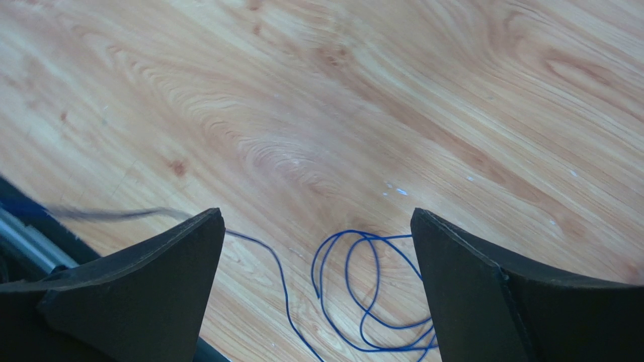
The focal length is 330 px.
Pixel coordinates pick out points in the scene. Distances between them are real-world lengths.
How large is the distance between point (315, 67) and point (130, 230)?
228 mm

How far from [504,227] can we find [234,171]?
0.227 meters

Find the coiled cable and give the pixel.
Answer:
(371, 286)

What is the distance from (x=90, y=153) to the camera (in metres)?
0.309

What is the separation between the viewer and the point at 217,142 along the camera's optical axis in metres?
0.289

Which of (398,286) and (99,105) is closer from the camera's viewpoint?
(398,286)

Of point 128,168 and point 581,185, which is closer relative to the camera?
point 581,185

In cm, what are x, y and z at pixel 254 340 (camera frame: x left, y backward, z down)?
(5.6, -28.5, 14.2)

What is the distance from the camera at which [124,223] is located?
0.304m

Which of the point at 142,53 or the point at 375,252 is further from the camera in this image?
the point at 142,53

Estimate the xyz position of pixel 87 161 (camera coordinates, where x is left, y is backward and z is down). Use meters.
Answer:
(0.222, -0.310, -0.018)

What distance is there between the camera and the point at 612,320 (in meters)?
0.050

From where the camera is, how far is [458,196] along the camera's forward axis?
258 mm

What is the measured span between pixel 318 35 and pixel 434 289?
0.748 feet

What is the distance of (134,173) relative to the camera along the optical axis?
0.302 meters

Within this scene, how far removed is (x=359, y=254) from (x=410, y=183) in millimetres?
72

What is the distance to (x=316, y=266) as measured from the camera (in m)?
0.276

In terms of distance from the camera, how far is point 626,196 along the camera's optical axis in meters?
0.239
